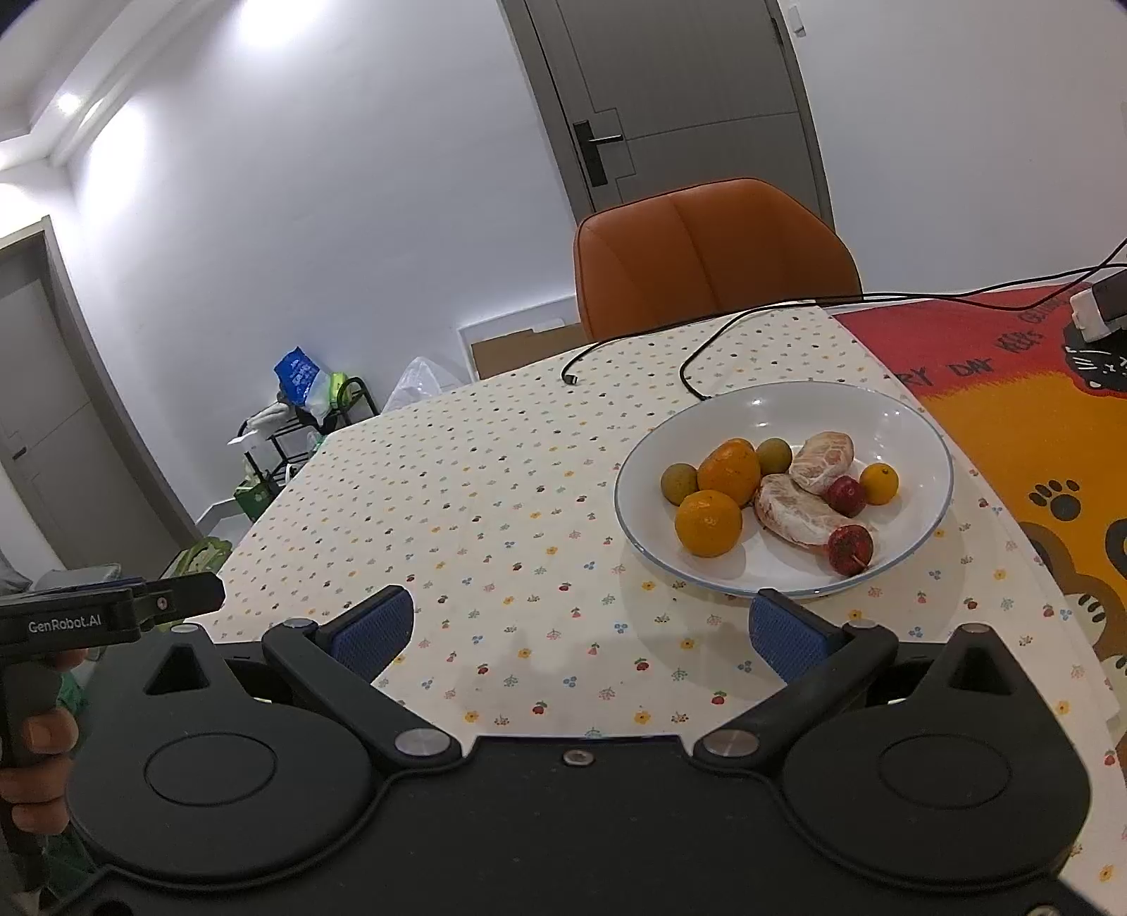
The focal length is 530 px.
### If a pan meant to centre the small yellow fruit at (878,478) went the wrong way, which edge of the view would the small yellow fruit at (878,478) drift toward, left or right?
right

### Would cropping away the left half of this picture keep the small yellow fruit at (878,478) in view?
yes

### After flipping this image so left swaps with right, is the white plate at (886,430) on the right or left?
left

